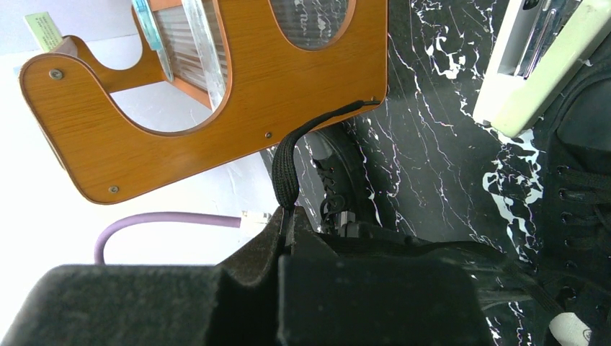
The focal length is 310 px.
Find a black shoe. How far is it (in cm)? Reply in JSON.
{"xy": [573, 263], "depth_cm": 20.3}
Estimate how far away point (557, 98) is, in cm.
22.2
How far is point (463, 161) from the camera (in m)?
0.307
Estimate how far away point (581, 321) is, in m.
0.214
